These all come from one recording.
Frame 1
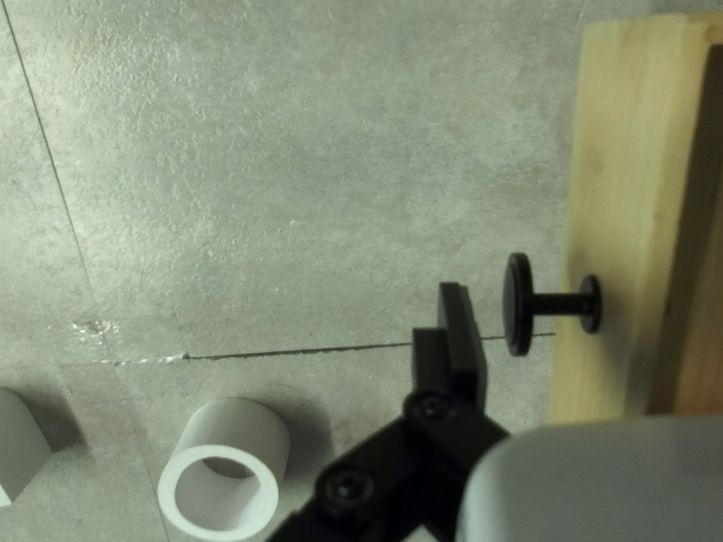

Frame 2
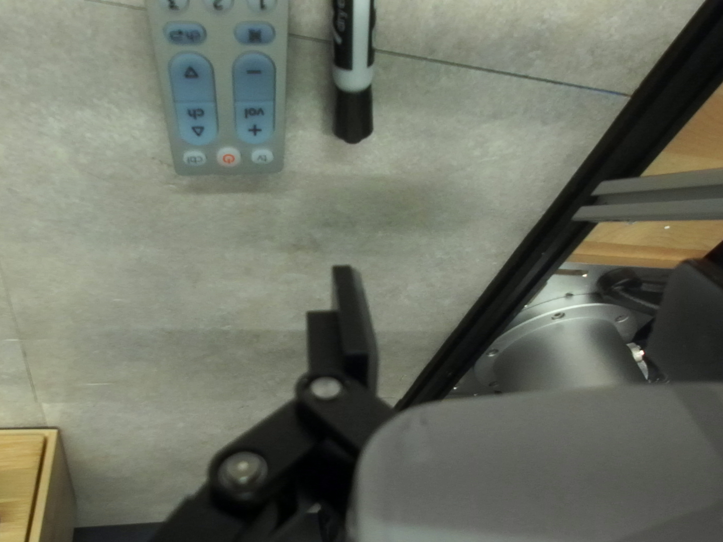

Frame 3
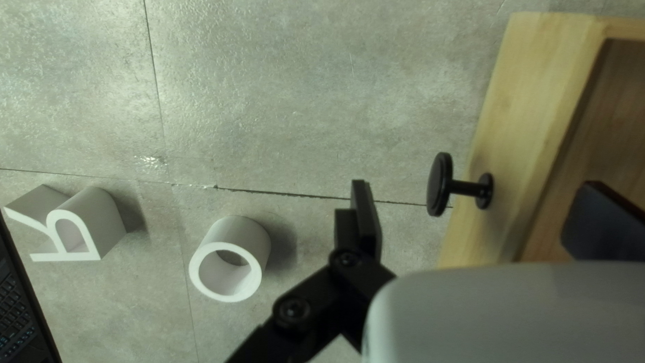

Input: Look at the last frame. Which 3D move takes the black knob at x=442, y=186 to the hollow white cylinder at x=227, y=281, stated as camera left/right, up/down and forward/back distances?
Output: 140 millimeters to the left, 90 millimeters down, 172 millimeters forward.
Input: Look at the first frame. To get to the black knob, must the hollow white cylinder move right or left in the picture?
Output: Right.
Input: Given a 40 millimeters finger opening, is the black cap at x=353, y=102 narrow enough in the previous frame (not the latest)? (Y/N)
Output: Y.
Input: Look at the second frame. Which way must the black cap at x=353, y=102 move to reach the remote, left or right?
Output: Left.
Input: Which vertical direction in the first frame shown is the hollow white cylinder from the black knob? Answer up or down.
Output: Down.
